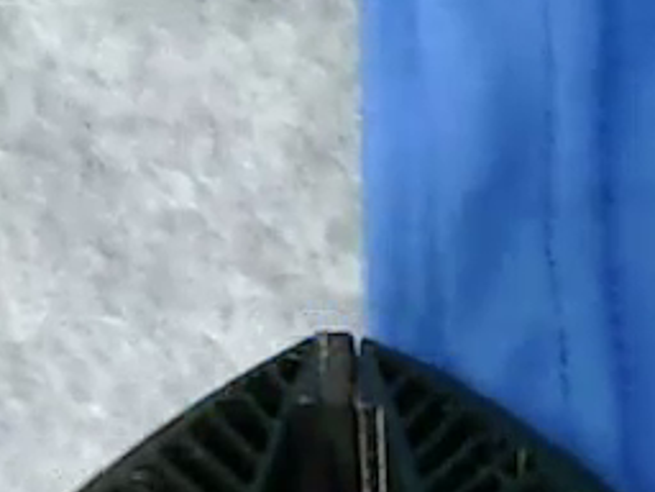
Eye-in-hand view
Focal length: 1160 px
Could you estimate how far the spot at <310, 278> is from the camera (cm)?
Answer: 13.1 centimeters.
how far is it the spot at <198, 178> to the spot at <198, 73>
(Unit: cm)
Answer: 1.2 centimeters.
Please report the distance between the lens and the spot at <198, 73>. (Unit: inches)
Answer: 5.1 inches.
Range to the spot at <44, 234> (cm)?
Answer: 13.9 centimeters.
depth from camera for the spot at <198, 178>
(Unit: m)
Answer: 0.132 meters.
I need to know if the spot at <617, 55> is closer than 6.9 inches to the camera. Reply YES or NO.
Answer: YES.
